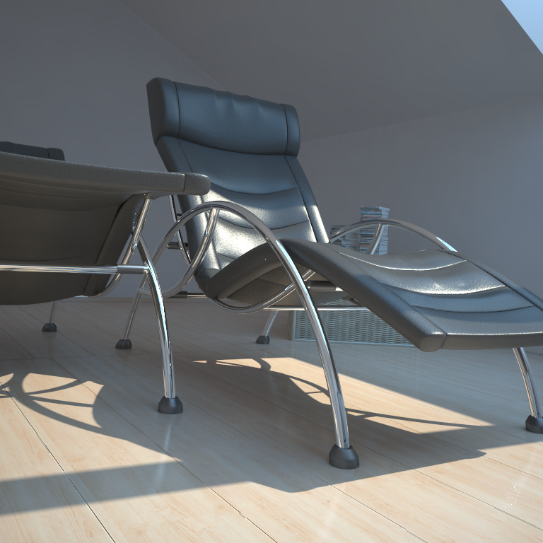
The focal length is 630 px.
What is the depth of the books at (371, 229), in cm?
378.7
